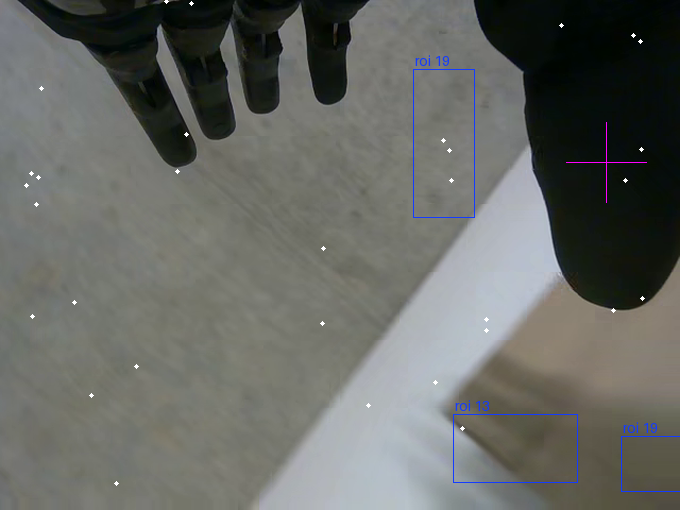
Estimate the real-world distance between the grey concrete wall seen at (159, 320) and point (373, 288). 306 millimetres.
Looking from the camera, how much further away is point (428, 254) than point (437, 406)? 234 millimetres.
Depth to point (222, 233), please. 592 millimetres.
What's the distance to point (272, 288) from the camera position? 601 millimetres.
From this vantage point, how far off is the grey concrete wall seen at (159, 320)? 558 millimetres.
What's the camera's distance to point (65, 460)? 513 millimetres.
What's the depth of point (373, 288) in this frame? 638 millimetres.
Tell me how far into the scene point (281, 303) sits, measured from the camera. 601 millimetres.
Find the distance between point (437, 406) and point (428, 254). 287 millimetres.
